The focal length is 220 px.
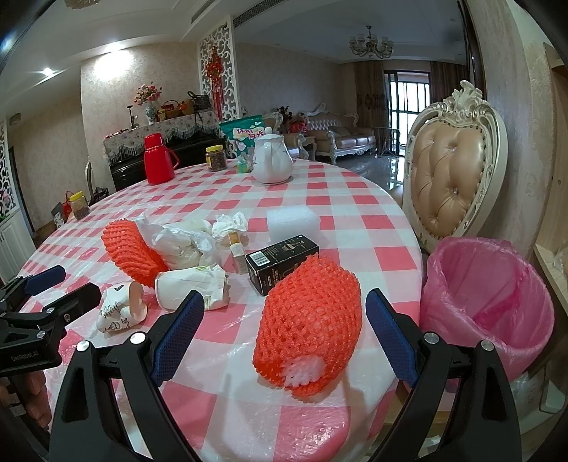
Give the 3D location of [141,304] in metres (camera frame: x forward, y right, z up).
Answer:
(0.217, -0.180, -0.086)

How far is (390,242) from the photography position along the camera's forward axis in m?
0.324

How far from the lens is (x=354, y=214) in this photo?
41.9cm

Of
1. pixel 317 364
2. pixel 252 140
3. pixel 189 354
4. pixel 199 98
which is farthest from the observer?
pixel 199 98

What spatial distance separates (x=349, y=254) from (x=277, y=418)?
0.237 m

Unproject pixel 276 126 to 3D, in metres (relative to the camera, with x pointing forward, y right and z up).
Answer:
(3.410, -0.170, 1.841)

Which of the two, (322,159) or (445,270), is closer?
(445,270)

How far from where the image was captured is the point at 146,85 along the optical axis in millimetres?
1937

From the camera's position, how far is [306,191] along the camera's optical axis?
0.560 m

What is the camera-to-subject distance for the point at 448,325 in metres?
0.167

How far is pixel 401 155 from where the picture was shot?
475.8cm

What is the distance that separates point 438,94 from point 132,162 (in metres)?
5.632

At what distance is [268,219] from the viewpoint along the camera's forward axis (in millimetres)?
302

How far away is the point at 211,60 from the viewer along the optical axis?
6.961 ft

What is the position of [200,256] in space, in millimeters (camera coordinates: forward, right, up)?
(270, -113, -29)

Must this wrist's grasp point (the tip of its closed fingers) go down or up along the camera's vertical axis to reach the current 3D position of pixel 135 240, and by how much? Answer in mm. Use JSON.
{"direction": "up", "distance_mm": 30}

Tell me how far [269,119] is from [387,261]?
3.703 metres

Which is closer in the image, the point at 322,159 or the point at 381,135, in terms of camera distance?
the point at 322,159

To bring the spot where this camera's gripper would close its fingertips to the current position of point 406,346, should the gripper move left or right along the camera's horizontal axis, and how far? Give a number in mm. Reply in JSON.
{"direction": "right", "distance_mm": 43}

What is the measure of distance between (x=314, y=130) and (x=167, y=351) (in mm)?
4332

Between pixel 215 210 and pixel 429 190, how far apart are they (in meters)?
0.642

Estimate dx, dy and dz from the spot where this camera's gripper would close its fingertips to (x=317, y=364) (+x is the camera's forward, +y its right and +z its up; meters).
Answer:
(-0.016, 0.018, -0.041)

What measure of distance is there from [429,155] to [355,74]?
560.7 centimetres

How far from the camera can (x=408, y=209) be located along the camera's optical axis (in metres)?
0.792

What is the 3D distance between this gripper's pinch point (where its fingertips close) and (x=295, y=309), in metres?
0.014

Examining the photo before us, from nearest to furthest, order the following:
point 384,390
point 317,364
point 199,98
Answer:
point 317,364 < point 384,390 < point 199,98
